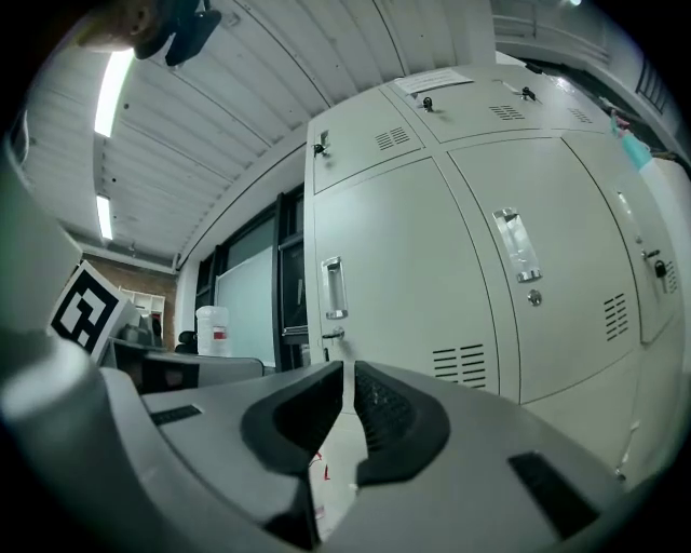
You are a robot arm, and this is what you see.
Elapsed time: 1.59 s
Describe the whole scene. This is a wide fisheye view of an indoor room, with pale metal lockers filling the right side and grey gripper jaws at the bottom. Long lights hang under a white ribbed ceiling. On the left are dark-framed windows, a white container and a black-and-white square marker.
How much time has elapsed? 1.59 s have elapsed.
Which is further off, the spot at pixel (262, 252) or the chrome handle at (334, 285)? The spot at pixel (262, 252).
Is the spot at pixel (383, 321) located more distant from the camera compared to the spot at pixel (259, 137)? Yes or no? No.
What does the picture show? A gripper's dark-padded jaws hold a thin pale object in front of a bank of light-coloured metal lockers.
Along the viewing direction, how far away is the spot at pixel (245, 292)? 179.4 cm.
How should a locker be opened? Unlock it, then pull gently.
